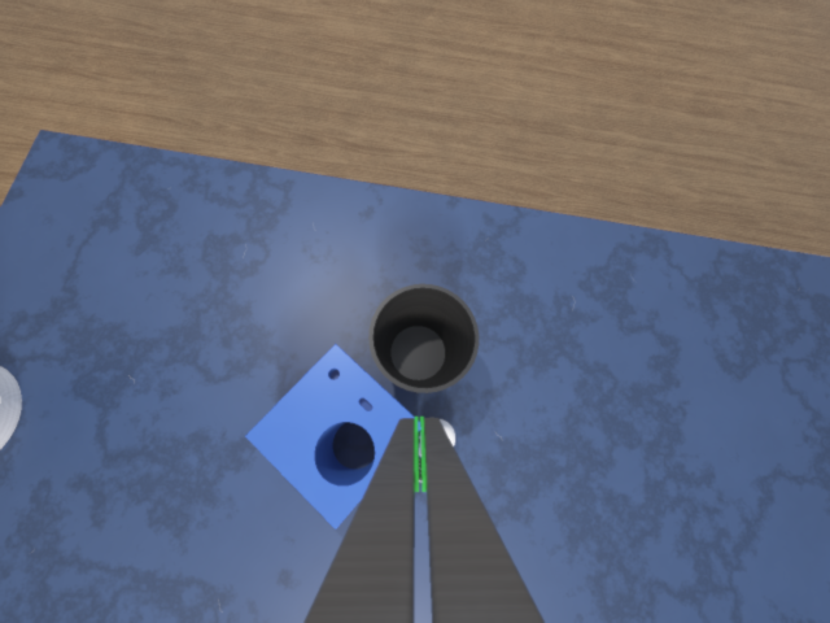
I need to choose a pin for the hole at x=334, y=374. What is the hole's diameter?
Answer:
0.8 cm
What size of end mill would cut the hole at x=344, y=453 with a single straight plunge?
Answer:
3.9 cm
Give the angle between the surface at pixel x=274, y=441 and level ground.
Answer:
0°
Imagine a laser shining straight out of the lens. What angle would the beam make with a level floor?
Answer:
74°
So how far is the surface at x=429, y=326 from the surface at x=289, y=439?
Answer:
14.8 cm
